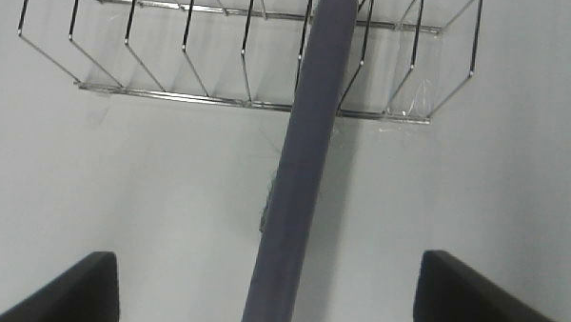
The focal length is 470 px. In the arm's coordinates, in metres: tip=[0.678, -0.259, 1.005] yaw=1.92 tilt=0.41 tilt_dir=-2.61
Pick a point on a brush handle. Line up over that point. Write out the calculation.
Brush handle: at (299, 188)
Where the gripper would land: (281, 225)
Gap right in the image ≈ 0.011 m
Gap up in the image ≈ 0.022 m
Image right, in the arm's axes = (cos(yaw), sin(yaw)) = (cos(1.92), sin(1.92)) = (-0.342, 0.940)
Image up, in the arm's axes = (-sin(yaw), cos(yaw)) = (-0.940, -0.342)
Move = gap right × image right + gap up × image up = 0.011 × (-0.342, 0.940) + 0.022 × (-0.940, -0.342) = (-0.024, 0.003) m
New position = tip + move = (0.678, -0.259) + (-0.024, 0.003) = (0.654, -0.256) m
Length of the move = √((-0.024)² + 0.003²) = 0.024 m
Lined up to begin with (within 0.02 m)? 0.024 ≥ 0.02, so no
